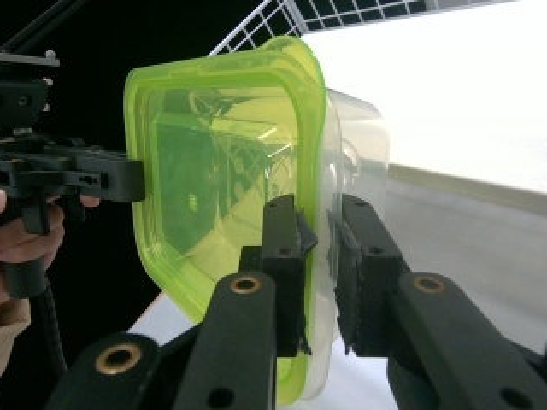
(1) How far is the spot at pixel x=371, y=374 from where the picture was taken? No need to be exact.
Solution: Measured from the camera, the spot at pixel x=371, y=374 is 33 centimetres away.
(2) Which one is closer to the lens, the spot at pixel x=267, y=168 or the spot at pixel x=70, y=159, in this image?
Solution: Looking at the spot at pixel x=267, y=168 and the spot at pixel x=70, y=159, the camera sits closer to the spot at pixel x=267, y=168.
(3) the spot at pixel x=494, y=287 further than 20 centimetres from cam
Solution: Yep.
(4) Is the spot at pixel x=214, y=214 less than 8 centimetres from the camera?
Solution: Nope.
